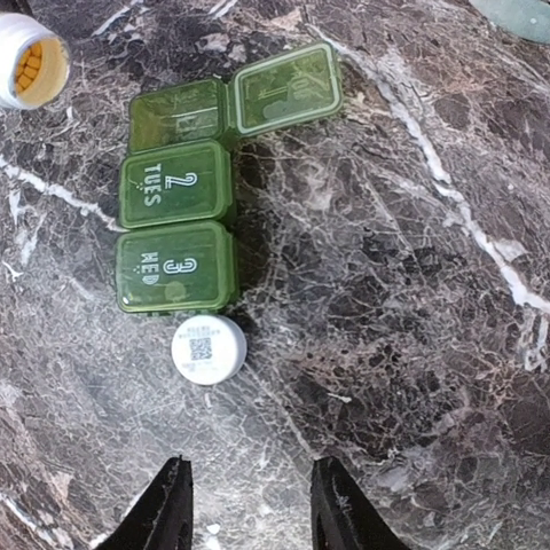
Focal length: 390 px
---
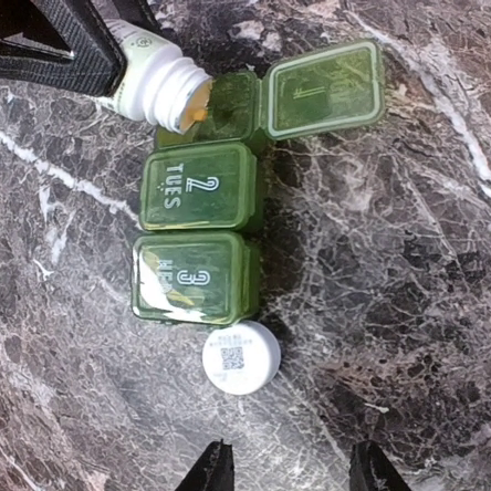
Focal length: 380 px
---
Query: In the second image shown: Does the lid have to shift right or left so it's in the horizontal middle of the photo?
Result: Left
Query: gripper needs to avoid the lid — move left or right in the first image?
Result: Right
